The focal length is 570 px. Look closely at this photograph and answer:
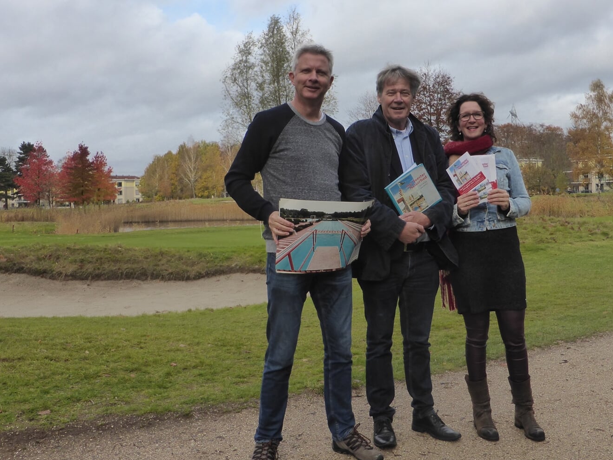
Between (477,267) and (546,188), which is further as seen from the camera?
(546,188)

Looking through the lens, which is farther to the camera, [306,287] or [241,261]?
[241,261]

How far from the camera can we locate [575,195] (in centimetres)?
3013

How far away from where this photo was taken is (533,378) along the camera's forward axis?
16.4 ft

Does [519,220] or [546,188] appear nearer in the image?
[519,220]

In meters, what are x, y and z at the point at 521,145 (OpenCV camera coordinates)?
(28.39, -11.17, 73.86)

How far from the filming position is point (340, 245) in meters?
3.36

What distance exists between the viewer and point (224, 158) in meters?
76.1

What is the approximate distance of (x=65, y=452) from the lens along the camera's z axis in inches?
144

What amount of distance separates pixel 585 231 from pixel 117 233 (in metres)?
15.6

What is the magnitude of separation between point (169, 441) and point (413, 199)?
2.21m

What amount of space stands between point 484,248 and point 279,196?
1.44 m

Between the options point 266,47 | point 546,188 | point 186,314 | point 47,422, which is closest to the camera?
point 47,422

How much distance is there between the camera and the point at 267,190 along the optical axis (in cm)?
354

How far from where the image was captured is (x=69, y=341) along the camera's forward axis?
6.71 metres

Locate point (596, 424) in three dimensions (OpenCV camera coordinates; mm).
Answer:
(1962, 1321, 3769)

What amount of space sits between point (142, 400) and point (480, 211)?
3004 millimetres

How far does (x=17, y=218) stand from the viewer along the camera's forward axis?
32654 mm

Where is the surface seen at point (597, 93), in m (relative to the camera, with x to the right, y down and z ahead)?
(27.52, -12.88, 52.29)

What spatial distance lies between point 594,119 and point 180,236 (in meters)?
46.9

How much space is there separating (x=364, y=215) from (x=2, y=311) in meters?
10.4

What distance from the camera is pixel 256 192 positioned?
347 cm

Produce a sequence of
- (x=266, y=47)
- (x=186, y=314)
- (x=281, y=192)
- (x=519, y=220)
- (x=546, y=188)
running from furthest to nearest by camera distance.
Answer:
(x=546, y=188), (x=266, y=47), (x=519, y=220), (x=186, y=314), (x=281, y=192)
